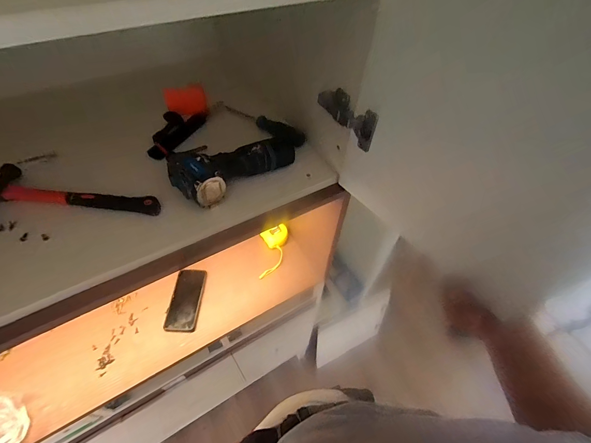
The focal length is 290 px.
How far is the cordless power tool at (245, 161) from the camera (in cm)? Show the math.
Opposite edges: (170, 182), (294, 160)
Physical size across the view ~ 21.4 cm
Apparent size = sqrt((294 - 170)**2 + (182 - 160)**2) = 126 px
Distance from the camera = focal length * physical size / apparent size = 290 * 21.4 / 126 = 49.3 cm
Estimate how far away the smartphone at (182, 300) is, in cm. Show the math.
Opposite edges: (192, 269), (178, 332)
Physical size across the view ~ 17.1 cm
Apparent size = sqrt((192 - 178)**2 + (332 - 269)**2) = 65 px
Distance from the camera = focal length * physical size / apparent size = 290 * 17.1 / 65 = 76.3 cm
